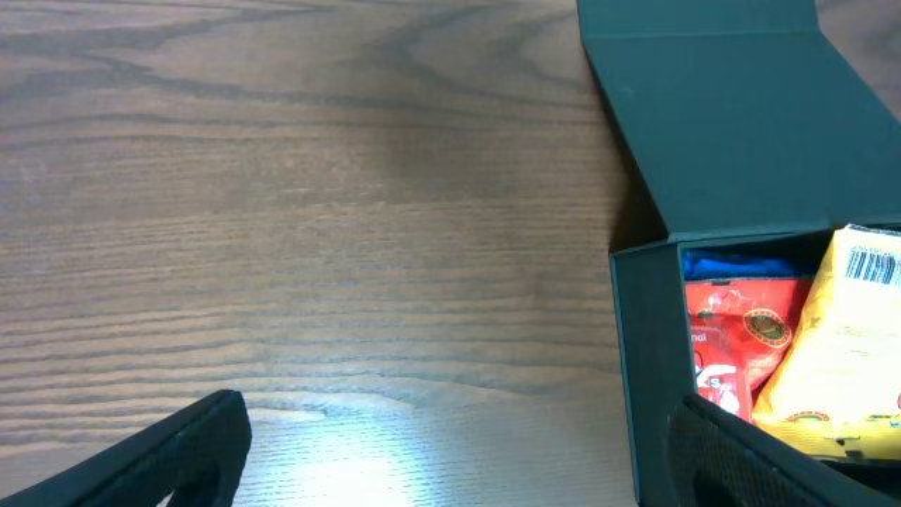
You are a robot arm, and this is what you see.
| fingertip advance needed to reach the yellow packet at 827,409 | 14.3 centimeters. |
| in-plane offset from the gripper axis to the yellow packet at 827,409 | 23.6 centimeters to the right, then 14.1 centimeters down. |
